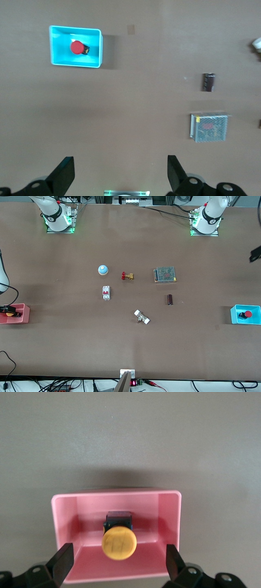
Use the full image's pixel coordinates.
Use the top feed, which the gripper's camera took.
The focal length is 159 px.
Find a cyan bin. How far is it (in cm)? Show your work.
Pixel: (75, 63)
Endpoints: (50, 45), (102, 49)
Size in the image = sqrt((102 - 50)^2 + (49 - 45)^2) = 52 px
Actual size ≈ 15.3 cm
Depth = focal length * actual size / size in the image = 159 * 15.3 / 52 = 46.8 cm
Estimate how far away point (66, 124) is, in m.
0.597
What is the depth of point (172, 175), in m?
0.131
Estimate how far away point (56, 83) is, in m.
0.557
